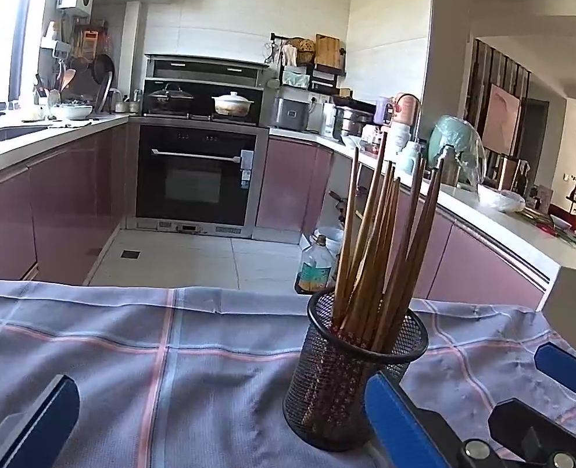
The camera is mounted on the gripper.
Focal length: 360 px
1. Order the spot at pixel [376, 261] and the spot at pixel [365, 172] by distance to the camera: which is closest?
The spot at pixel [376, 261], by the look of it.
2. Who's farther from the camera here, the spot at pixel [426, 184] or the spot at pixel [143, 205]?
The more distant is the spot at pixel [143, 205].
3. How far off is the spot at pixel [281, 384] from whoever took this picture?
I'd estimate 0.28 meters.
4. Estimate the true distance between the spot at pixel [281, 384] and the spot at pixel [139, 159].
2.20 meters
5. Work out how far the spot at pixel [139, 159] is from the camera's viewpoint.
Roughly 2.16 meters from the viewpoint.
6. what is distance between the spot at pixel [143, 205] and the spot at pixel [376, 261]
Looks like 2.28 meters.
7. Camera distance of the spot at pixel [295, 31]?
I'd estimate 2.58 meters.
